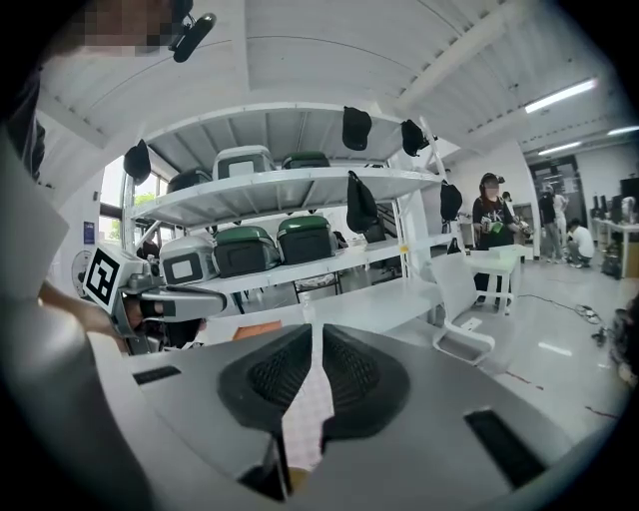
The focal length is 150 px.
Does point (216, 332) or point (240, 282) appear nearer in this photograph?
point (240, 282)

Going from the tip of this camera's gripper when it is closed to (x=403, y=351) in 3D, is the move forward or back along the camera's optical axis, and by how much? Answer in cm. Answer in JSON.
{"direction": "back", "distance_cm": 4.3}

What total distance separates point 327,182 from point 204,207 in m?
0.710

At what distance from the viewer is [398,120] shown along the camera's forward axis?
764 millimetres

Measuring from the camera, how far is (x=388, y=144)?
3.530 feet

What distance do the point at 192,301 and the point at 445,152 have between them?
4295mm

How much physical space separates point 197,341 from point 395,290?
58.76 inches

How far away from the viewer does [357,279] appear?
3264 millimetres

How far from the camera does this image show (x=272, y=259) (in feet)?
2.447

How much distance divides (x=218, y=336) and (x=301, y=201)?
1.075 m

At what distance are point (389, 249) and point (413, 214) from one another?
911mm

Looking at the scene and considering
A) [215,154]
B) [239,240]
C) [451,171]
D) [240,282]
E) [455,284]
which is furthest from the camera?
[451,171]

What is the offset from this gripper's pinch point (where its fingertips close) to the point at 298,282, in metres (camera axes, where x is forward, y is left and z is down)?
(1.382, 0.224, 0.254)

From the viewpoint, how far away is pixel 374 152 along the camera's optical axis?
1224 mm

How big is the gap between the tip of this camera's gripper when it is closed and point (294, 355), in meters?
0.032

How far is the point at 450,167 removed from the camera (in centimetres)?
293.4

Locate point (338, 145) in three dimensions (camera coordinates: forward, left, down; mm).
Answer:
(1064, -145, -868)

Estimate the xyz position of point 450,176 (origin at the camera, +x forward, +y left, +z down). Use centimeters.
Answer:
(303.3, -347.7, -204.9)

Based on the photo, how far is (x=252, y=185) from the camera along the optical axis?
0.567 m

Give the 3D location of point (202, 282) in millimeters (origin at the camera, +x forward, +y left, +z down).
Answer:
(625, 587, 151)

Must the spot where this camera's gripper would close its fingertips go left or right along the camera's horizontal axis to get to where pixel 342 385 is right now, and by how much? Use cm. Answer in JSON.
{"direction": "right", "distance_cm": 2.1}

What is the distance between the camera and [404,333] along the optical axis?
1135 mm

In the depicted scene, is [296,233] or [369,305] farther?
[369,305]

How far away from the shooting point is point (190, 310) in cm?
14.1

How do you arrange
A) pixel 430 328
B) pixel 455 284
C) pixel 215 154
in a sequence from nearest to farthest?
1. pixel 455 284
2. pixel 215 154
3. pixel 430 328

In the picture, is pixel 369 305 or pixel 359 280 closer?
pixel 369 305

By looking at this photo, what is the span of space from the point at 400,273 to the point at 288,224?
1.862m
